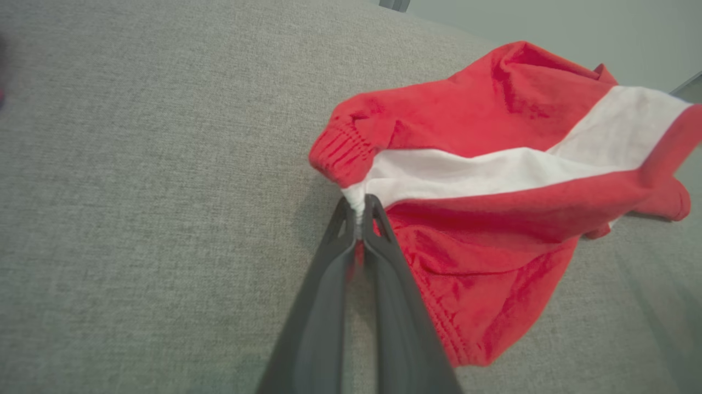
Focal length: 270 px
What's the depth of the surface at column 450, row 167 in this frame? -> I'd say 11.7 cm.
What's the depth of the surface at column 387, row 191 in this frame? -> I'd say 11.4 cm.
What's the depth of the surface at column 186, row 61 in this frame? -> I'd say 16.8 cm.
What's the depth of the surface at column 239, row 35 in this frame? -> I'd say 19.6 cm.
